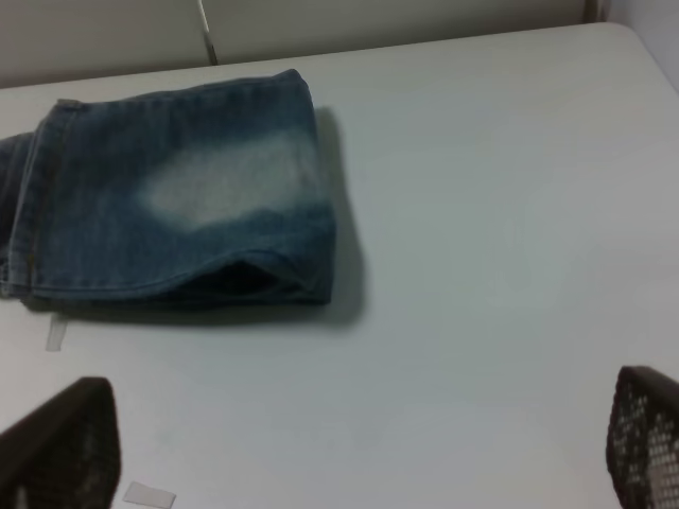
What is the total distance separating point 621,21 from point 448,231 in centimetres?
35.3

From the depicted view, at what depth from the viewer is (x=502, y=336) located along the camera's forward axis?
0.424 metres

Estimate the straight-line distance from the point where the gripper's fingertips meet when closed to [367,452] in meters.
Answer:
0.275

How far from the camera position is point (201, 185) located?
1.661 ft

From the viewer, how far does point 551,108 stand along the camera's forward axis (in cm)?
57.3

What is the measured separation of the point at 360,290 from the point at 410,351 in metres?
0.062

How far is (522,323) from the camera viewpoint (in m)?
0.428

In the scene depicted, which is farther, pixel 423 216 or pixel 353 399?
pixel 423 216

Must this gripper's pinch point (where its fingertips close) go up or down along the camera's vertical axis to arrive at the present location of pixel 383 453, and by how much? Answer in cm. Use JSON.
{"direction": "down", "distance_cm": 8.5}

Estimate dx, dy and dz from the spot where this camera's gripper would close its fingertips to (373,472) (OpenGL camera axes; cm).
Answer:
(1.6, -9.4, -25.3)

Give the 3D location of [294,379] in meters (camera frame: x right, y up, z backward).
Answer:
(-0.029, -0.079, -0.418)

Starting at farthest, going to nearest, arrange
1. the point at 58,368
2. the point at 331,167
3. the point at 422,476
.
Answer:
the point at 331,167, the point at 58,368, the point at 422,476

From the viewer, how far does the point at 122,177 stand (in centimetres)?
51.5

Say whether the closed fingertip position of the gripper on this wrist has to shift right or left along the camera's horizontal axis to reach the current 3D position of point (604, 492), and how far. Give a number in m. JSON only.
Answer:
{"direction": "right", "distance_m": 0.141}

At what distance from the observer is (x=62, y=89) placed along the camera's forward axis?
0.661 metres

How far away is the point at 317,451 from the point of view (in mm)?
384

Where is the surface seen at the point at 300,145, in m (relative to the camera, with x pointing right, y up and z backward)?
(-0.031, 0.092, -0.520)

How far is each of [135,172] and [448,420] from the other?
313mm

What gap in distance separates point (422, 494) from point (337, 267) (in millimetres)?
176

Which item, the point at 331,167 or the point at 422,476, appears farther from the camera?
the point at 331,167

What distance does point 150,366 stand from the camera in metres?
0.435

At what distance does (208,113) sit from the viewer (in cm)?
55.0

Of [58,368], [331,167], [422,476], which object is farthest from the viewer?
[331,167]

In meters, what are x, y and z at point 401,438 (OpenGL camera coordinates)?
(0.038, -0.108, -0.385)

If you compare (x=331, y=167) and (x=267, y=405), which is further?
(x=331, y=167)

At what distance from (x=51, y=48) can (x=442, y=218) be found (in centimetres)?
43.9

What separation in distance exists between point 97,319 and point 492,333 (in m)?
0.279
